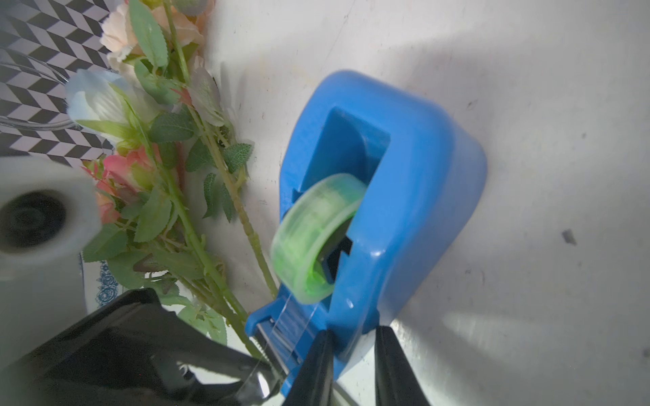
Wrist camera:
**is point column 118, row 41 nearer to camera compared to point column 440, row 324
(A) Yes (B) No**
(B) No

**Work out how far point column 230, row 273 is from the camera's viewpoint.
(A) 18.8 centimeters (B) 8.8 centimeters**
(A) 18.8 centimeters

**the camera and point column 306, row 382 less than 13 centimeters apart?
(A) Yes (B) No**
(A) Yes

